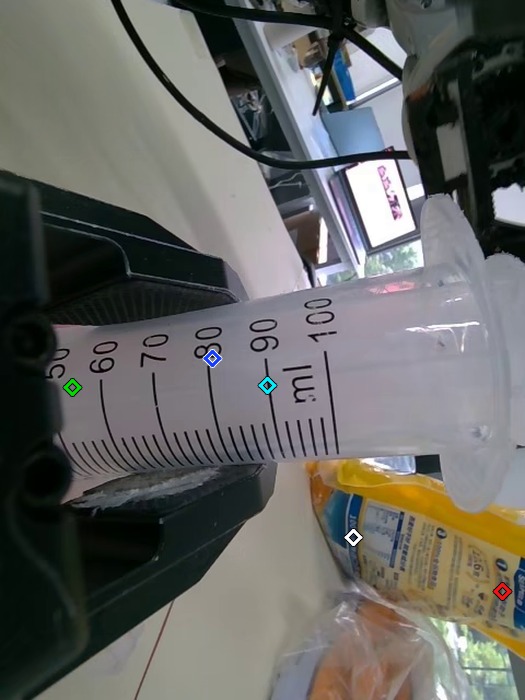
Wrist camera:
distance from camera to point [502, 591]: 38.2 cm
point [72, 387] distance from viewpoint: 8.0 cm
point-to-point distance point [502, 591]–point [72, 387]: 44.8 cm
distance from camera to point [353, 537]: 48.2 cm
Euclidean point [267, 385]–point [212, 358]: 1.1 cm
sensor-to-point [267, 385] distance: 7.2 cm
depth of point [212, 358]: 7.4 cm
